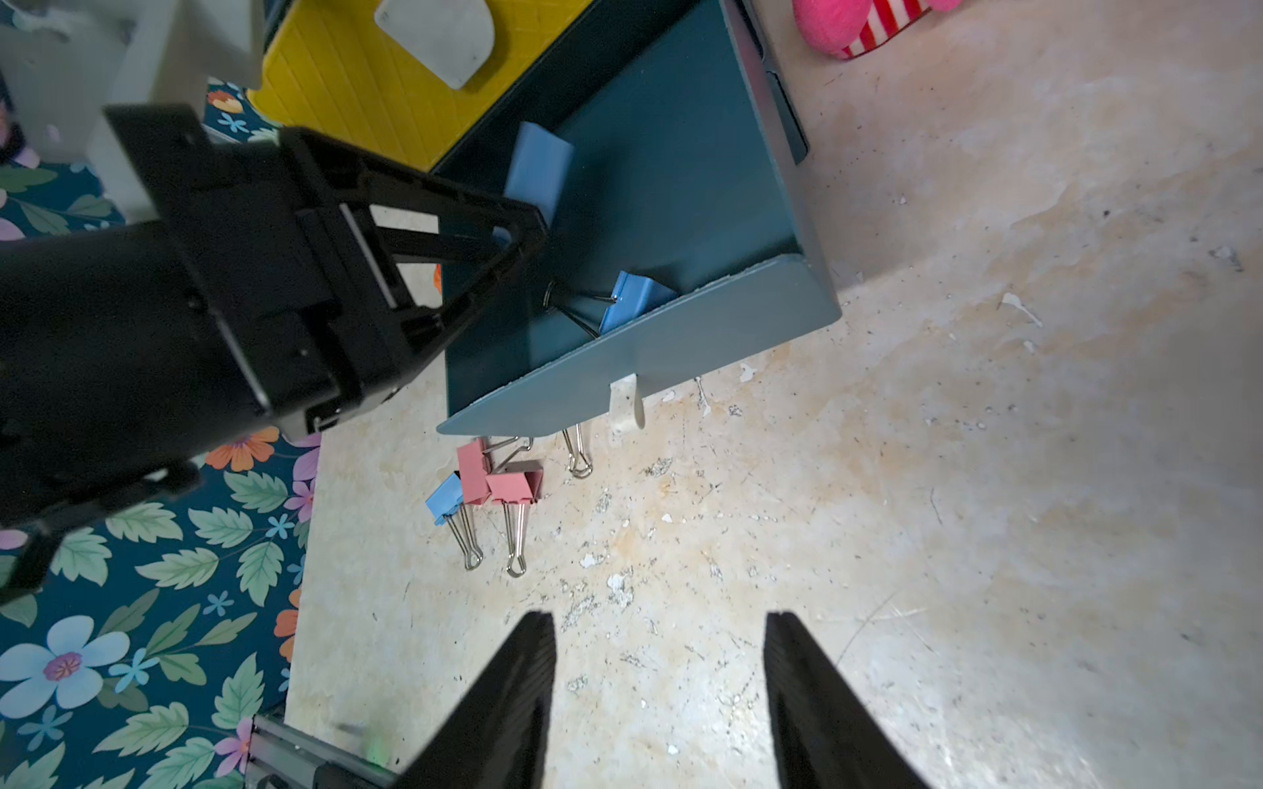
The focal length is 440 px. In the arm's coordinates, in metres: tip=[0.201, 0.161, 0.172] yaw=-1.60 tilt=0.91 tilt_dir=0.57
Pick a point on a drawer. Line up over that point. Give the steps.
Drawer: pixel (681, 206)
Where the gripper would land: (843, 561)
Offset right in the picture ≈ -0.035 m
Offset up in the picture ≈ 0.153 m
Picture right, in the arm's axes = (cos(yaw), sin(yaw)) = (cos(-1.60), sin(-1.60)) = (-0.029, -1.000)
Picture up, in the arm's axes = (-sin(yaw), cos(yaw)) = (1.000, -0.029)
Move = offset right × picture right + offset up × picture up = -0.035 × (-0.029, -1.000) + 0.153 × (1.000, -0.029) = (0.154, 0.031) m
New position = tip + move = (0.201, 0.161) + (0.154, 0.031) = (0.355, 0.192) m
Distance to move = √(0.154² + 0.031²) = 0.157 m
Lined up before the move (within 0.02 m)? 0.157 ≥ 0.02, so no
